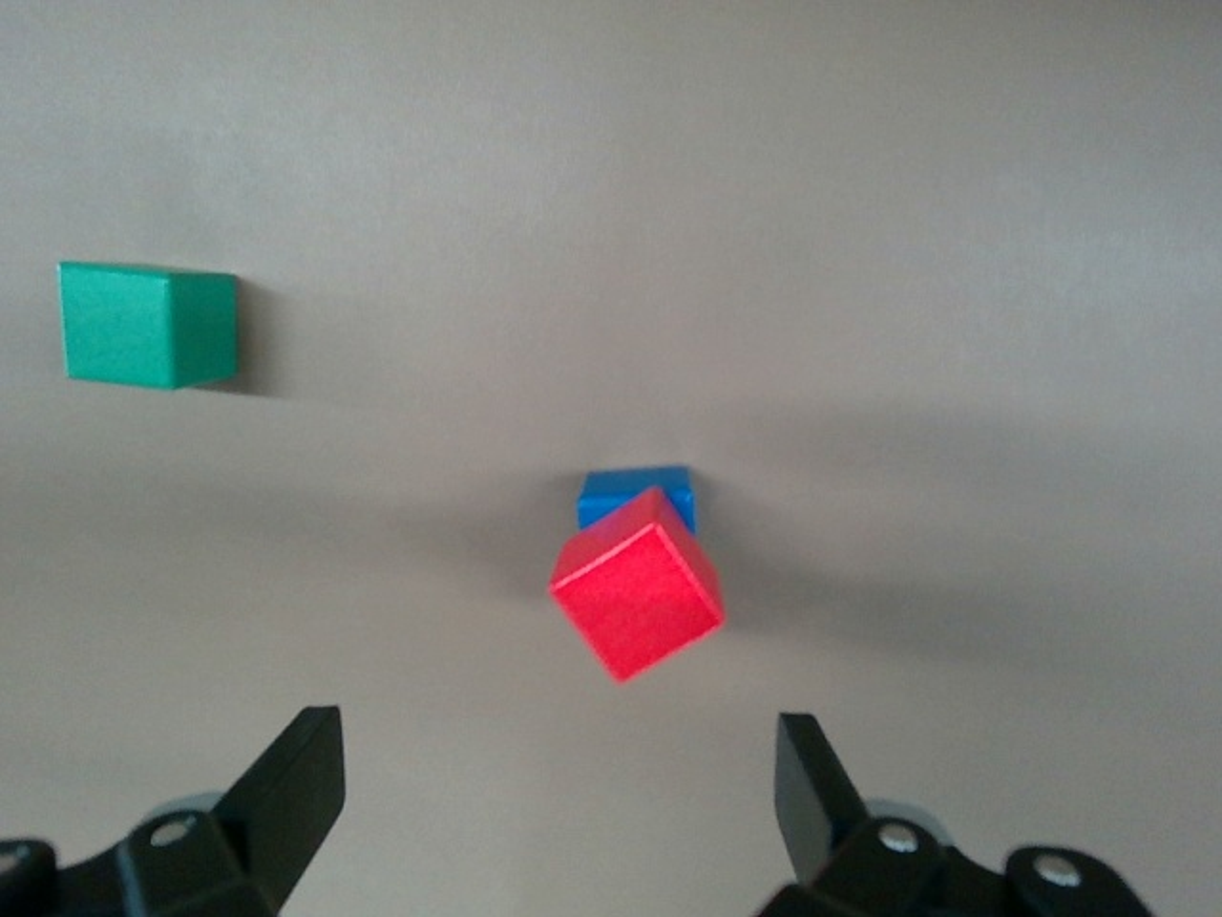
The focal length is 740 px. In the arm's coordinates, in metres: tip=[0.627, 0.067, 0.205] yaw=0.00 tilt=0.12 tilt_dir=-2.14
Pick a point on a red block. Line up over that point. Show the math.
Red block: at (634, 581)
Spot straight below the gripper: (601, 564)
Gap right in the image: about 0.012 m
Gap up in the image: about -0.006 m
Image right, in the arm's axes = (cos(yaw), sin(yaw)) = (cos(0.00), sin(0.00)) = (1.000, 0.000)
Image up, in the arm's axes = (-sin(yaw), cos(yaw)) = (0.000, 1.000)
Move = gap right * image right + gap up * image up = 0.012 * (1.000, 0.000) + (-0.006) * (0.000, 1.000) = (0.012, -0.006) m
New position = tip + move = (0.627, 0.067) + (0.012, -0.006) = (0.639, 0.061) m
Distance to move = sqrt(0.012^2 + (-0.006)^2) = 0.013 m
Lined up before the move (within 0.02 m)? 0.013 < 0.02, so yes
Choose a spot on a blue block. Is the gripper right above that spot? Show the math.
Blue block: at (608, 488)
Spot straight below the gripper: (601, 564)
Gap right in the image: about -0.002 m
Gap up in the image: about 0.011 m
Image right, in the arm's axes = (cos(yaw), sin(yaw)) = (cos(0.00), sin(0.00)) = (1.000, 0.000)
Image up, in the arm's axes = (-sin(yaw), cos(yaw)) = (0.000, 1.000)
Move = gap right * image right + gap up * image up = -0.002 * (1.000, 0.000) + 0.011 * (0.000, 1.000) = (-0.002, 0.011) m
New position = tip + move = (0.627, 0.067) + (-0.002, 0.011) = (0.625, 0.078) m
Distance to move = sqrt((-0.002)^2 + 0.011^2) = 0.011 m
Lined up (within 0.02 m)? 0.011 < 0.02, so yes
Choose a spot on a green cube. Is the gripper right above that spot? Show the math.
Green cube: at (142, 325)
Spot straight below the gripper: (601, 564)
Gap right in the image: about -0.196 m
Gap up in the image: about 0.085 m
Image right, in the arm's axes = (cos(yaw), sin(yaw)) = (cos(0.00), sin(0.00)) = (1.000, 0.000)
Image up, in the arm's axes = (-sin(yaw), cos(yaw)) = (0.000, 1.000)
Move = gap right * image right + gap up * image up = -0.196 * (1.000, 0.000) + 0.085 * (0.000, 1.000) = (-0.196, 0.085) m
New position = tip + move = (0.627, 0.067) + (-0.196, 0.085) = (0.431, 0.152) m
Distance to move = sqrt((-0.196)^2 + 0.085^2) = 0.214 m
Lined up (within 0.02 m)? 0.214 >= 0.02, so no
